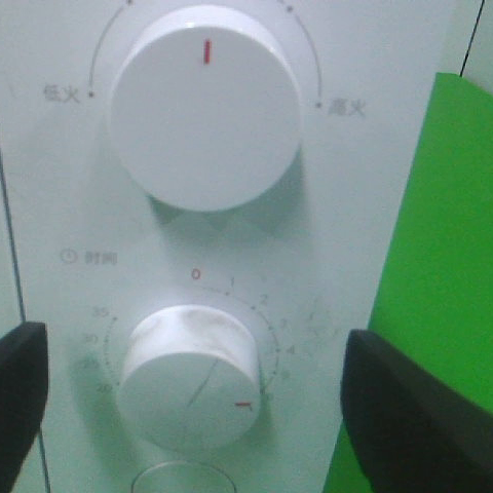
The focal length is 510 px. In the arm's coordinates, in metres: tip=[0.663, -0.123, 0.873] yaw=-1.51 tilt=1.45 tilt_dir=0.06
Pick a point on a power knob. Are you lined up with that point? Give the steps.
Power knob: at (203, 108)
Where the gripper would land, going straight down: (202, 360)
Offset right in the picture: about -0.004 m
Offset up in the picture: about 0.000 m
Picture right, in the arm's axes = (cos(yaw), sin(yaw)) = (cos(-1.51), sin(-1.51)) = (0.061, -0.998)
Picture up, in the arm's axes = (-sin(yaw), cos(yaw)) = (0.998, 0.061)
Move = offset right * picture right + offset up * picture up = -0.004 * (0.061, -0.998) + 0.000 * (0.998, 0.061) = (0.000, 0.004) m
New position = tip + move = (0.663, -0.123) + (0.000, 0.004) = (0.663, -0.119) m
Length of the move = sqrt(0.000^2 + 0.004^2) = 0.004 m
Lined up (within 0.02 m)? 0.004 < 0.02, so yes
